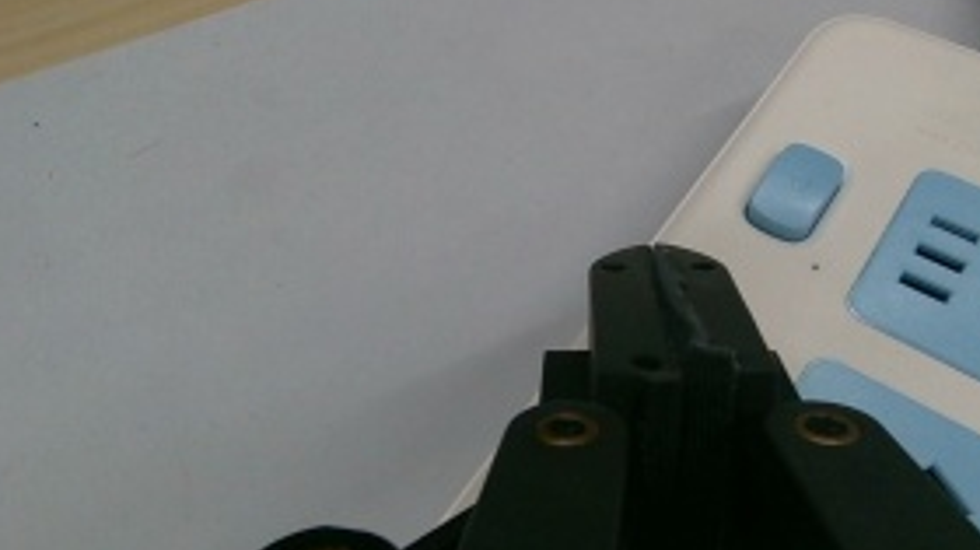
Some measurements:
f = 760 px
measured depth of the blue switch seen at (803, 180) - 12 centimeters
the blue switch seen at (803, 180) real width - 1 centimeter
